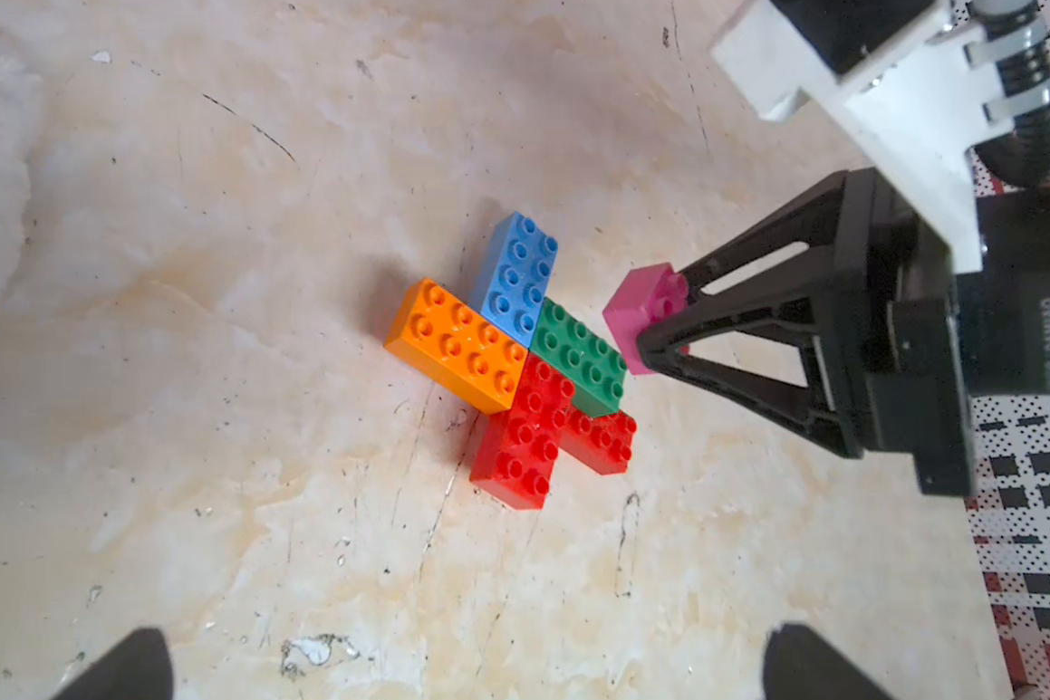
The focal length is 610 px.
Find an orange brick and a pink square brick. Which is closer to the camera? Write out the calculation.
Orange brick: at (441, 339), depth ≈ 27.2 cm
Pink square brick: at (652, 290), depth ≈ 24.6 cm
Comparison: 24.6 < 27.2
Closer to the camera: pink square brick
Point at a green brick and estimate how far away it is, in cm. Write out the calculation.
Position in the image: (568, 342)
Opposite edges: (539, 321), (620, 402)
Span in the image = √((620 − 539)² + (402 − 321)²) = 115 px
Actual span ≈ 5.9 cm
Depth = focal length × actual span / span in the image = 610 × 5.9 / 115 = 31.3 cm
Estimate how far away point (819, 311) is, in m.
0.180
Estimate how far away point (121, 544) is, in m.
0.220
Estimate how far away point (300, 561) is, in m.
0.253
